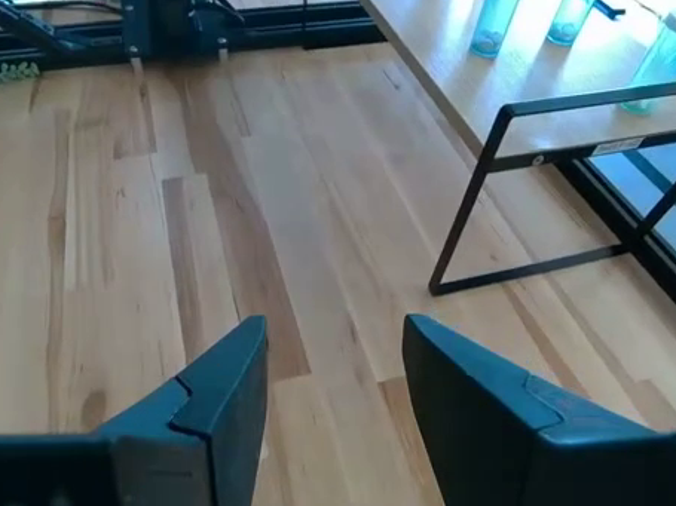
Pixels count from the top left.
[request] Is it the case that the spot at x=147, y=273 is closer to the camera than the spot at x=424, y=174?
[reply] yes
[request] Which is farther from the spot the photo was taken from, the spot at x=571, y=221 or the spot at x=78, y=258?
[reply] the spot at x=571, y=221
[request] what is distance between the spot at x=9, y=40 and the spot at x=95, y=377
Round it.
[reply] 46 cm
